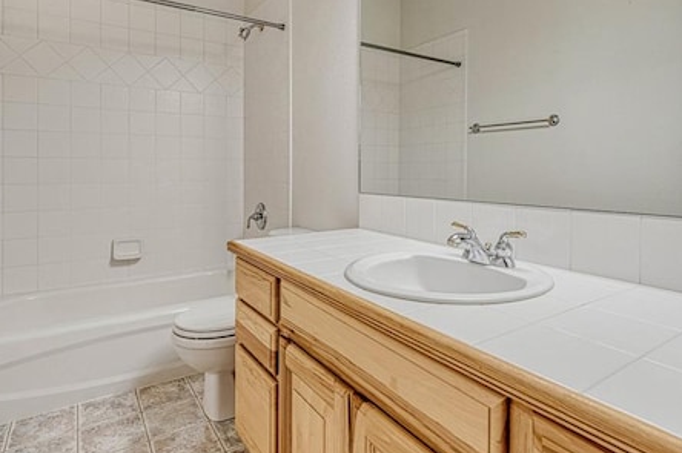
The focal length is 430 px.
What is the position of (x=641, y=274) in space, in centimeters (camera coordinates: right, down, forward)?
(64, 10, 90)

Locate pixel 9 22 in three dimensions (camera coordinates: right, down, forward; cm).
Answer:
(-176, -110, 230)

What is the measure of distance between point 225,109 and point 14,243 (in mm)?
1419

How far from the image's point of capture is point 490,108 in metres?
1.27

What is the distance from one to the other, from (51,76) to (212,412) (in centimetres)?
202

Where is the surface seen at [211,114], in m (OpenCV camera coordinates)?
(-0.87, -0.76, 2.89)

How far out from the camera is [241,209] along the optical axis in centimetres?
307

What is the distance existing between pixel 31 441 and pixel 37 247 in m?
1.11

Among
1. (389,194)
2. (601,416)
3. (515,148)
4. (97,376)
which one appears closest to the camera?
(601,416)

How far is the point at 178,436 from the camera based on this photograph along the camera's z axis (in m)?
1.77

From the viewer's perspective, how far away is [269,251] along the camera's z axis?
131cm

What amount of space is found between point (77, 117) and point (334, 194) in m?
1.66

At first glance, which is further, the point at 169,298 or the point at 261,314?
the point at 169,298

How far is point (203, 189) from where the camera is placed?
2929mm

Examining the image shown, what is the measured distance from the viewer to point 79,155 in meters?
2.53

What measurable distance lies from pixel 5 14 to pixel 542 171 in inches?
109

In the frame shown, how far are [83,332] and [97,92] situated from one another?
4.62ft

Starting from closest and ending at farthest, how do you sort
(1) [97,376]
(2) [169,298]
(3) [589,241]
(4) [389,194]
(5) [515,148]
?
(3) [589,241], (5) [515,148], (4) [389,194], (1) [97,376], (2) [169,298]

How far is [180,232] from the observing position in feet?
9.38

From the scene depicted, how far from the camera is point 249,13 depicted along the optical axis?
2843 millimetres

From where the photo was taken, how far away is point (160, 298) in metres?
2.73

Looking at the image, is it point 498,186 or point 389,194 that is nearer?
point 498,186
